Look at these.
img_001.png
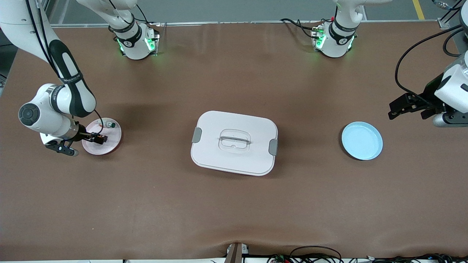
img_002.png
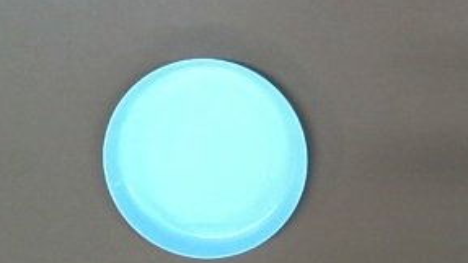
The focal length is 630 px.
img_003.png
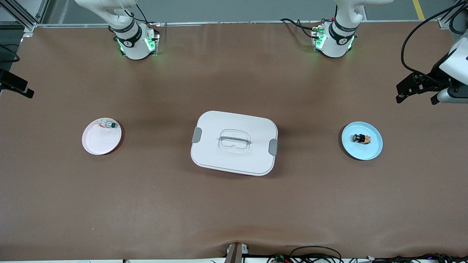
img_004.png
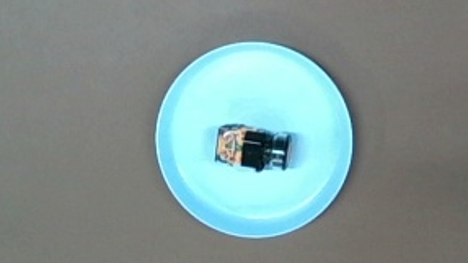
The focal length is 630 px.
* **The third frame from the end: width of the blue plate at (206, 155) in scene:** 18.9 centimeters
